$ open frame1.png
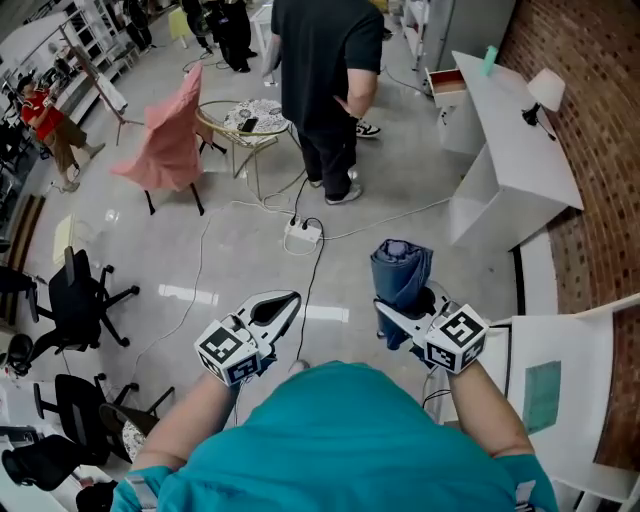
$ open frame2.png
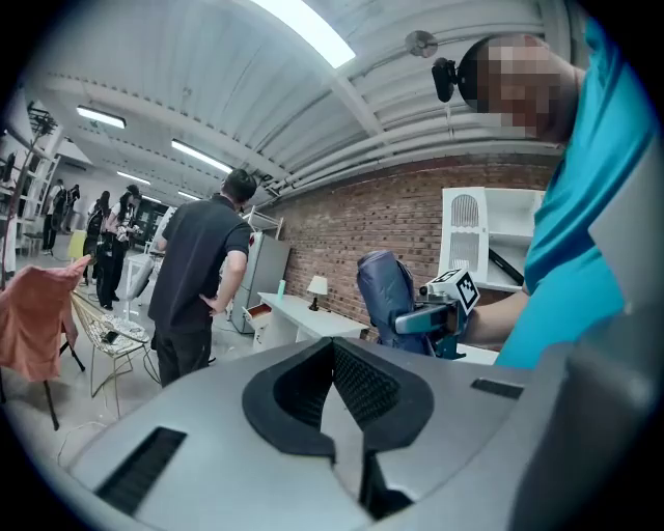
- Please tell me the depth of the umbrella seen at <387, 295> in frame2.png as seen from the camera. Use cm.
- approximately 21 centimeters
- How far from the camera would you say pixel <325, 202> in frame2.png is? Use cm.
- approximately 224 centimeters
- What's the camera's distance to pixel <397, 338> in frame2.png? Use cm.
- approximately 20 centimeters
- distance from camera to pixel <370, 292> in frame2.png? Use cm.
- approximately 22 centimeters
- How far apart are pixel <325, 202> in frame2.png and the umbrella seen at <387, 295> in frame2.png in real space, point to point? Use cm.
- approximately 225 centimeters
